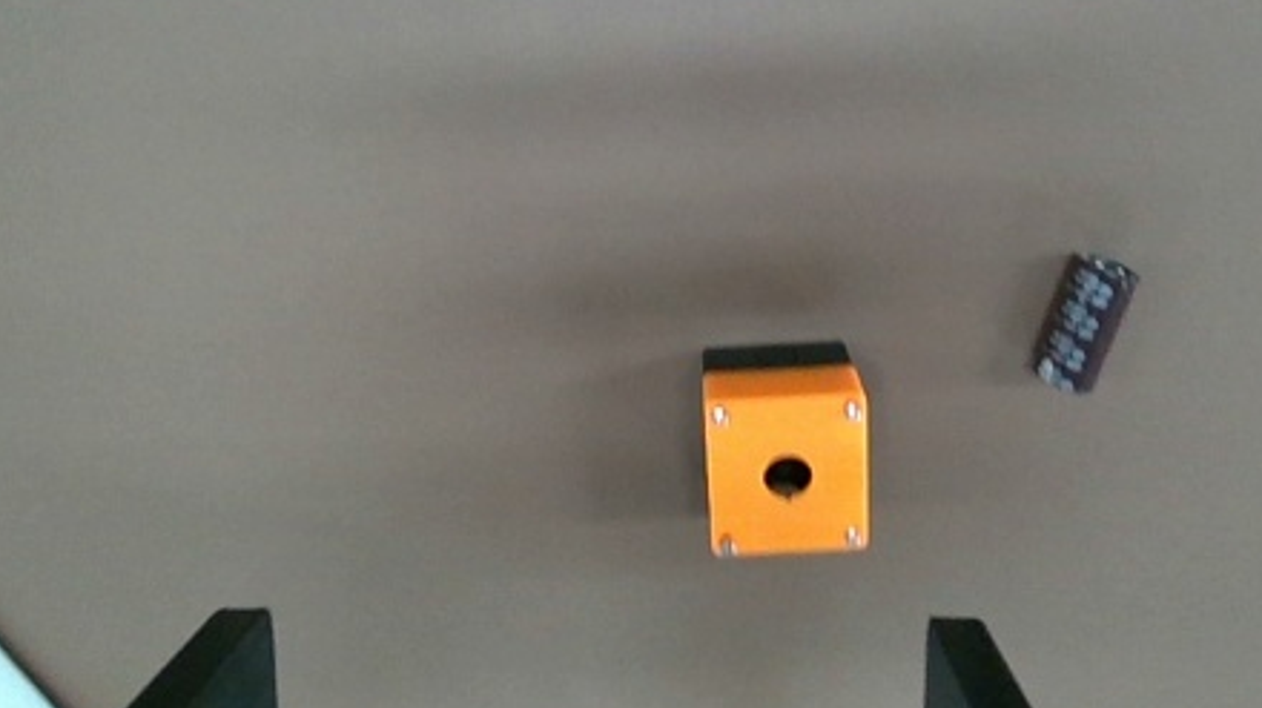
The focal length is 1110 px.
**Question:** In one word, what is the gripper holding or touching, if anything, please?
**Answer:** Nothing

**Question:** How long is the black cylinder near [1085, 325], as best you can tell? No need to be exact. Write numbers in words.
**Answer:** Sixty-four millimetres.

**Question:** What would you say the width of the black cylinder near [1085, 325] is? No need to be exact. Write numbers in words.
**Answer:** Thirty-three millimetres.

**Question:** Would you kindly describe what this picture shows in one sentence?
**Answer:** An orange and black box with a round hole in its face and a screw at each corner sits on a plain grey-brown surface near a small dark cylinder with pale markings, with two dark gripper fingers visible at the bottom edge.

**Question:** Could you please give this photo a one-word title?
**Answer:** Components

